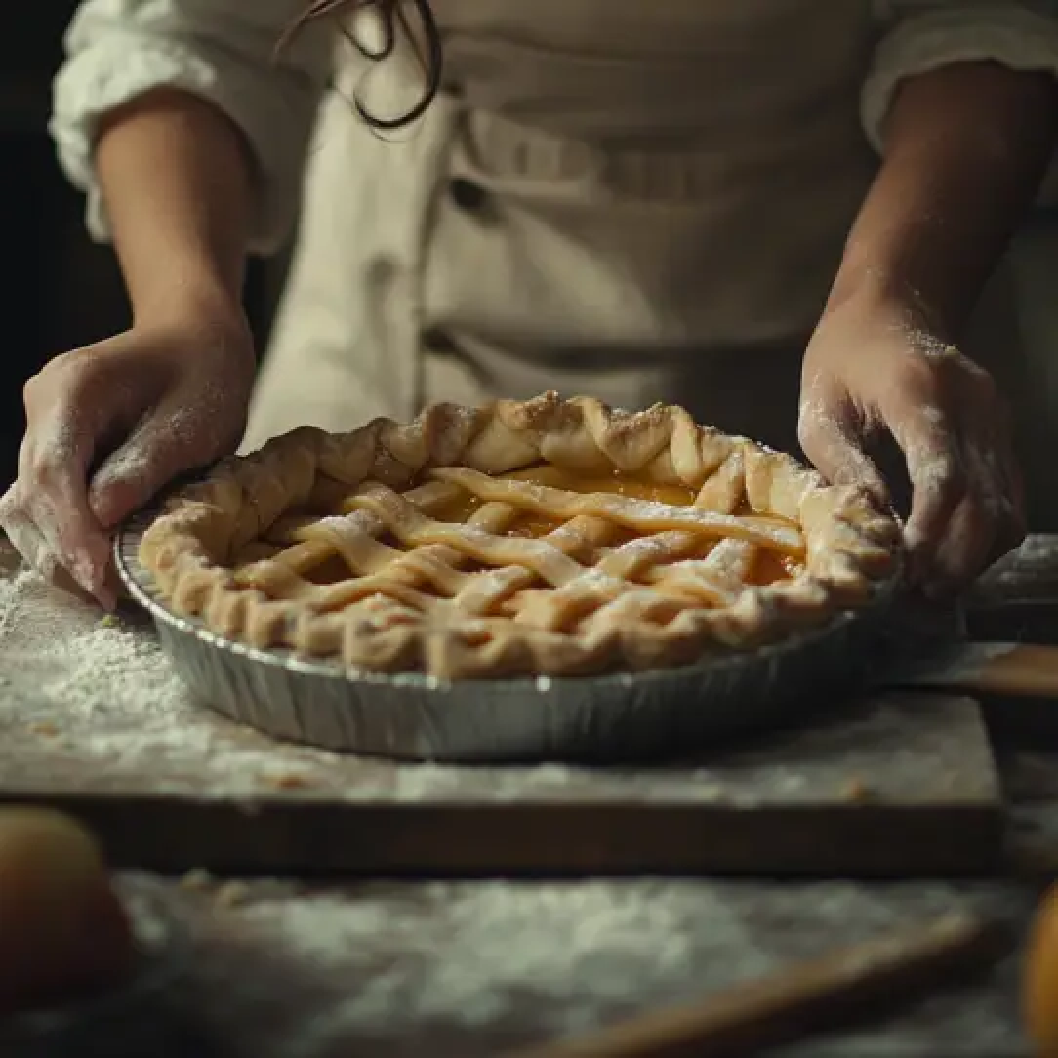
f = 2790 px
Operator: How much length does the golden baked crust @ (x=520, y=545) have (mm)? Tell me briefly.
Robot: around 244 millimeters
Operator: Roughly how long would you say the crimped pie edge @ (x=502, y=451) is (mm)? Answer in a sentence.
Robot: I'd guess 246 millimeters.
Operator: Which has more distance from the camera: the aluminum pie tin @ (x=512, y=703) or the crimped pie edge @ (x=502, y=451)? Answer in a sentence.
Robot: The crimped pie edge is deeper.
